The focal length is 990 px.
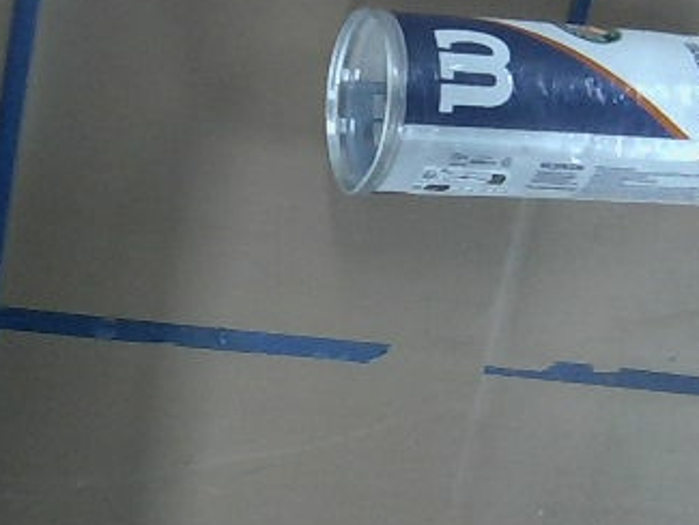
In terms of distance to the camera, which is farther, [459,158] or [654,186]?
[654,186]

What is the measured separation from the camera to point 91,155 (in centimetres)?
41.4

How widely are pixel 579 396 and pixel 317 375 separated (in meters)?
0.14

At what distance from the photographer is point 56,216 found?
1.364 ft

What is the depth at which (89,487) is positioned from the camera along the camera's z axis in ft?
1.48

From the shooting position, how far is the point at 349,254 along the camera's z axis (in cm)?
46.2

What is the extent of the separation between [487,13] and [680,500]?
0.935ft

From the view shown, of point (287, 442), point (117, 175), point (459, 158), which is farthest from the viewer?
point (287, 442)

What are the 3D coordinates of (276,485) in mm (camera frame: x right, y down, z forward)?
(-35, 106, 479)

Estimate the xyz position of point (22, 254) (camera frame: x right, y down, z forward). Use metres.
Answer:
(-0.139, -0.003, 0.415)

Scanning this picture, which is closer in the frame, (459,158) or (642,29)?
(459,158)

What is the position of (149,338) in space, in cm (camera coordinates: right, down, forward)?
(-8.9, 3.4, 44.2)

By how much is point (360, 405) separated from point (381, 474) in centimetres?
3.9

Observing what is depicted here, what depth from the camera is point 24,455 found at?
437 mm

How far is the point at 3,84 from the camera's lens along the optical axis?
0.40 metres

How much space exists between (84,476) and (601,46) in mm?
291

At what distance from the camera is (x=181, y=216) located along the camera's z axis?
1.419 feet

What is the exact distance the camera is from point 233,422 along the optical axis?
46.4cm

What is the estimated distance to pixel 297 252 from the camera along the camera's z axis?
454 mm

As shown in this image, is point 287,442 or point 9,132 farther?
point 287,442

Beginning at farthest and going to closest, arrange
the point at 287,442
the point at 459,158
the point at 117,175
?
1. the point at 287,442
2. the point at 117,175
3. the point at 459,158

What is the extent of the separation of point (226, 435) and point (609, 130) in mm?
218

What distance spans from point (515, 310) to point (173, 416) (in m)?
0.17
